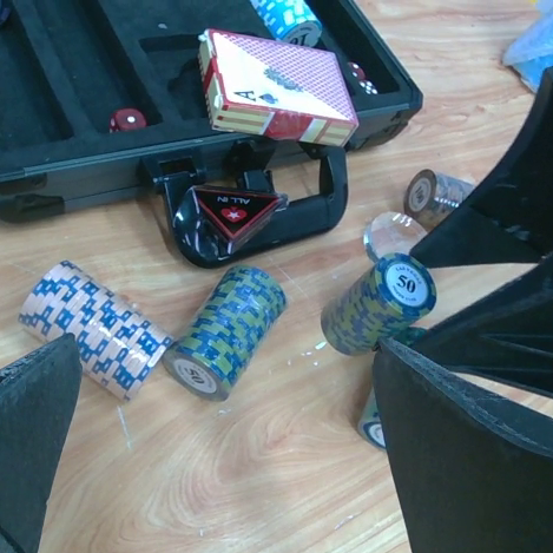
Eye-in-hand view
the red card deck, width
Report lengths in m. A rough figure will do.
0.09

From this vantage point, how far off is the red card deck in m? A rough figure will do.
0.30

